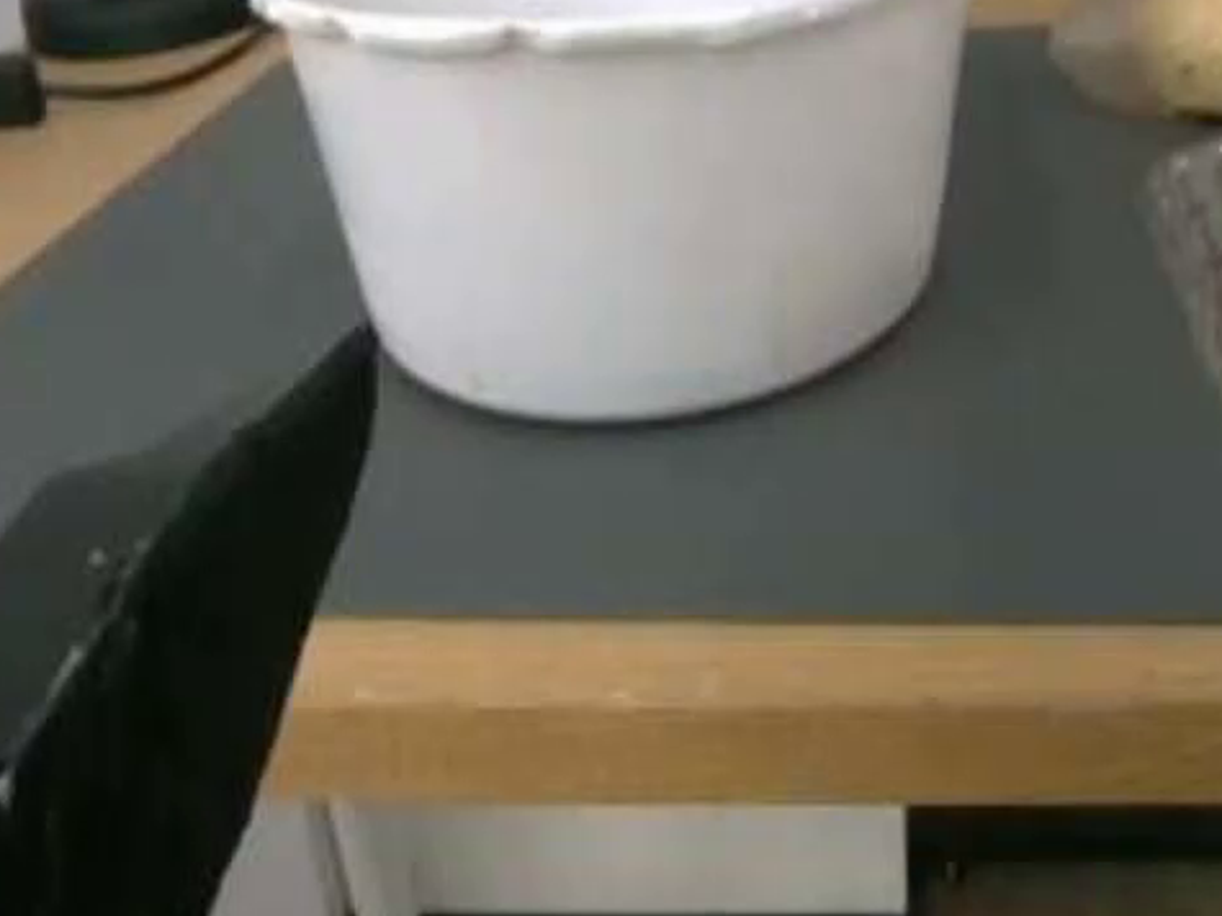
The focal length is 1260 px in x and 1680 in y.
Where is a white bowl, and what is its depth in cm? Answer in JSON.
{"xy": [629, 88], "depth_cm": 28.3}
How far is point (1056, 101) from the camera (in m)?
0.524
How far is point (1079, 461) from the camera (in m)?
0.319
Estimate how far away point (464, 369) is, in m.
0.330
